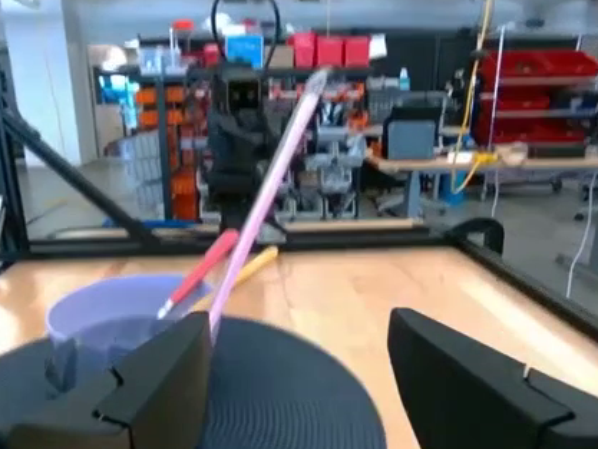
Q1. Tell me the along-axis distance from the gripper's tips to the red handle @ (185, 287).
A1. 301 millimeters

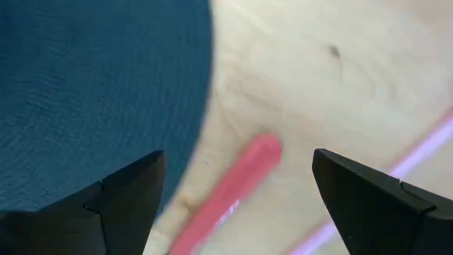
Q2. Tell me the along-axis distance from the gripper's tips to the pink straw.
A2. 32 millimeters

